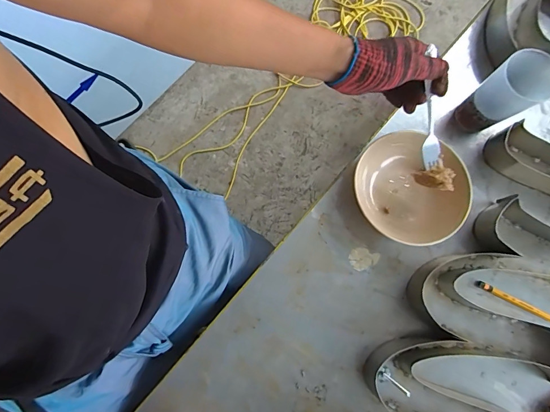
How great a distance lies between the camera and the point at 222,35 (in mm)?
386

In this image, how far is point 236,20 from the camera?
1.256 ft

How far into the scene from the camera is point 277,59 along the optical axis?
1.374 ft

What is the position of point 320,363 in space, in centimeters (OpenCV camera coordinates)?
(6.6, 23.1, 53.2)

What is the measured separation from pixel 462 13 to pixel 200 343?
1.640m

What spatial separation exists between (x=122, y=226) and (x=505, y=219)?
56.6 centimetres

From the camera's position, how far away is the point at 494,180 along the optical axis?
0.601m

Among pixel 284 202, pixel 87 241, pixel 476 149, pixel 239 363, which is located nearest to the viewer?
pixel 87 241

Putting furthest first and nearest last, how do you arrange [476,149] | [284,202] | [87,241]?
[284,202]
[476,149]
[87,241]

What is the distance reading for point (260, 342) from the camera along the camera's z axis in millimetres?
532

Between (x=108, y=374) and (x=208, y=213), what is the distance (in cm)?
25.6

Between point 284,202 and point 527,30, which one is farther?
point 284,202

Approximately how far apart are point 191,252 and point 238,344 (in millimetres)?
158

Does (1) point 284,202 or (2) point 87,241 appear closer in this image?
(2) point 87,241

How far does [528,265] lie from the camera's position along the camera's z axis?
1.867 ft

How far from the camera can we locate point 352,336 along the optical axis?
1.774 feet

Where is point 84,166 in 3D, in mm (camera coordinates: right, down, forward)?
(-125, -26, 229)

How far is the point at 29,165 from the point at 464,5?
1.781 meters

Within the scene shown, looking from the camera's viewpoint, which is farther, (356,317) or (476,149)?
(476,149)

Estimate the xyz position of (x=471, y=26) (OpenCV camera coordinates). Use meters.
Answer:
(0.338, -0.309, 0.637)

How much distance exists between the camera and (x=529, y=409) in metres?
0.536

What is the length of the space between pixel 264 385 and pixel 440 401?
25.6 centimetres

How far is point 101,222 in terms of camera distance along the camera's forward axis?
0.261m
